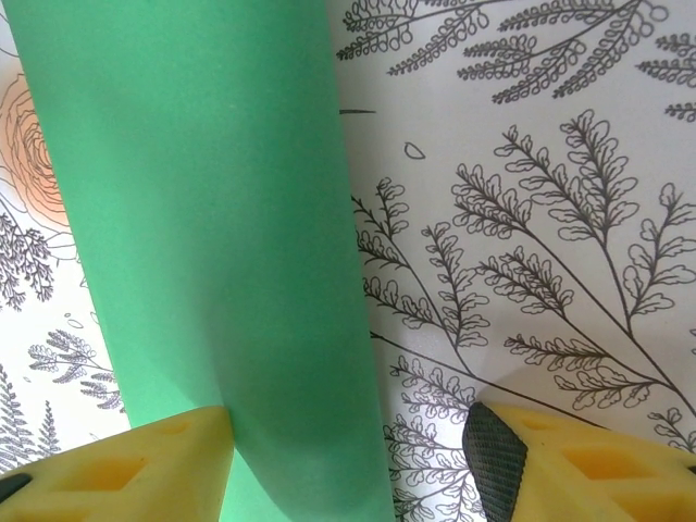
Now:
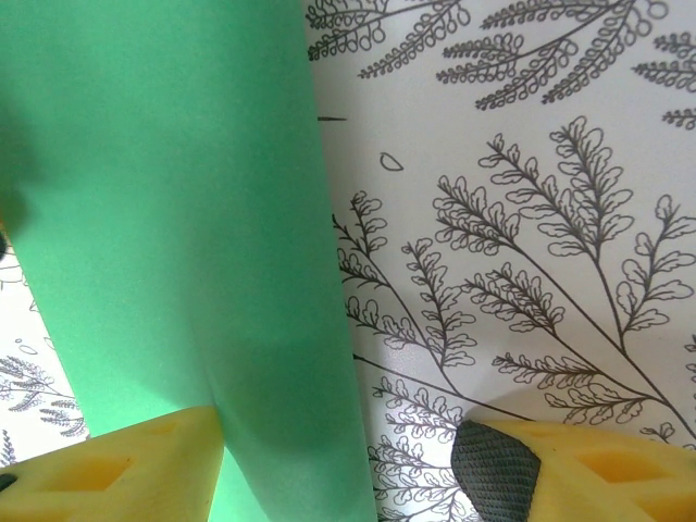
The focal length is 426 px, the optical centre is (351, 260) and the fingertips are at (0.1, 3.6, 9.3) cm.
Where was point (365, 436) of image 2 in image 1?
[381, 415]
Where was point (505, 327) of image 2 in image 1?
[517, 309]
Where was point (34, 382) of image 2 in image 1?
[78, 355]
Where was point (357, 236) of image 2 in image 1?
[381, 219]
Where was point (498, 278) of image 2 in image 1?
[511, 261]
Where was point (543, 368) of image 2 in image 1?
[552, 349]
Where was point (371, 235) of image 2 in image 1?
[394, 219]
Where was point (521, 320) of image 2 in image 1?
[532, 302]
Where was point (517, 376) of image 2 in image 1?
[527, 358]
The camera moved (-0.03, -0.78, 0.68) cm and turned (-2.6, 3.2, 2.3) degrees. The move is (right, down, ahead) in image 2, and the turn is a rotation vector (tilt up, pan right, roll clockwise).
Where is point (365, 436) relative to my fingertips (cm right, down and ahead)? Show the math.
Match in image 1: (381, 415)
Lens distortion: small
With the camera's turn undone = (381, 415) rotated by (2.6, -3.2, -2.3) degrees = (363, 392)
Disparity in y = 392 - 436 = -44 px
Pixels from centre = 392 - 260 = 132 px
Depth = (focal length × move down - pixels from centre × move ahead) / disparity = (426 × (-0.78) - 132 × 0.68) / (-44) = (-332.28 - 89.76) / (-44) = -422.04 / (-44) = 9.6 cm
Right of the camera = (x - centre x) × depth / focal length = (365 - 351) × 9.6 / 426 = 0.3 cm
Down from the camera = (y - centre y) × depth / focal length = (436 - 260) × 9.6 / 426 = 4.0 cm
Offset = (right, down, depth) - fingertips = (0.3, 4.0, 9.6) - (0.1, 3.6, 9.3) = (0.2, 0.4, 0.3) cm
Between the fingers? yes
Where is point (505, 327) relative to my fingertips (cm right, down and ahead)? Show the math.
Match in image 1: (517, 309)
Lens distortion: small
With the camera's turn undone = (517, 309) rotated by (2.6, -3.2, -2.3) degrees = (491, 283)
Disparity in y = 283 - 327 = -44 px
Pixels from centre = 283 - 260 = 23 px
Depth = (focal length × move down - pixels from centre × move ahead) / disparity = (426 × (-0.78) - 23 × 0.68) / (-44) = (-332.28 - 15.64) / (-44) = -347.92 / (-44) = 7.9 cm
Right of the camera = (x - centre x) × depth / focal length = (505 - 351) × 7.9 / 426 = 2.9 cm
Down from the camera = (y - centre y) × depth / focal length = (327 - 260) × 7.9 / 426 = 1.2 cm
Offset = (right, down, depth) - fingertips = (2.9, 1.2, 7.9) - (0.1, 3.6, 9.3) = (2.8, -2.4, -1.4) cm
Between the fingers? no
